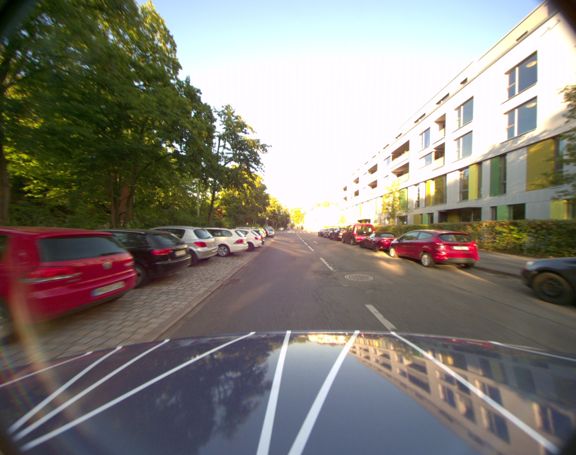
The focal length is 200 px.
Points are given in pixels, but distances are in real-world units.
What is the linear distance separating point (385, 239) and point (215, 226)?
1335 cm

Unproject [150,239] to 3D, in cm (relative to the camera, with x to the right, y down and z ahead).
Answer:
(-363, 27, 531)

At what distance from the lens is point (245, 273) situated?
305 inches

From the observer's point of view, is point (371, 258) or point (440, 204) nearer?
point (371, 258)

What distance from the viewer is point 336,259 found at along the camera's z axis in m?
9.91

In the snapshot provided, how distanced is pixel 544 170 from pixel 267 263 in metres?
17.6

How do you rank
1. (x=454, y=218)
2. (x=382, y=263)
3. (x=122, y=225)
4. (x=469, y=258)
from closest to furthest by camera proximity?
1. (x=469, y=258)
2. (x=382, y=263)
3. (x=122, y=225)
4. (x=454, y=218)

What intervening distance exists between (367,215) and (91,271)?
42.3 m

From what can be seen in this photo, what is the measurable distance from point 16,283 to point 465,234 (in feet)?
59.3

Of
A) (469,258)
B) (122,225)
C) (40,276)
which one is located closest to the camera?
(40,276)

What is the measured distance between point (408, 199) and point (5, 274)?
31533 millimetres

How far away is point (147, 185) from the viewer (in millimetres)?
11446

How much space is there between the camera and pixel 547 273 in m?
4.11

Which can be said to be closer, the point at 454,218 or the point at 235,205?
the point at 454,218

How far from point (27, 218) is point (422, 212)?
99.2 ft

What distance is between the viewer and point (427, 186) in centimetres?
2329

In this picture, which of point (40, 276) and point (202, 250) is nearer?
point (40, 276)

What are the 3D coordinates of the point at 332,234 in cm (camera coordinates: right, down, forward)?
(528, 57, 2466)

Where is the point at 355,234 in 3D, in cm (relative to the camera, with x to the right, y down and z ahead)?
(539, 36, 1645)

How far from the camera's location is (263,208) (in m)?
38.2

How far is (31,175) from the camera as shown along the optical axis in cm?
1308

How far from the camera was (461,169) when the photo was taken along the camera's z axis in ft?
59.7

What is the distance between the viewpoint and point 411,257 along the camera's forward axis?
340 inches
